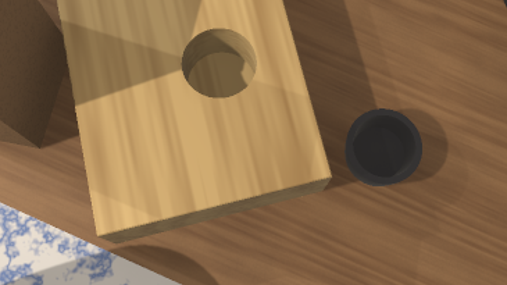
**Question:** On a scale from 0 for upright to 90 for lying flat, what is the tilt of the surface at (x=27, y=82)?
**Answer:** 0°

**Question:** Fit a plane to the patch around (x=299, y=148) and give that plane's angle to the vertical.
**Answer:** 90°

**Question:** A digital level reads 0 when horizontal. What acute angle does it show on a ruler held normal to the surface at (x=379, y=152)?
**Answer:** 90°

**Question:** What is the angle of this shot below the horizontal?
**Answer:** 77°

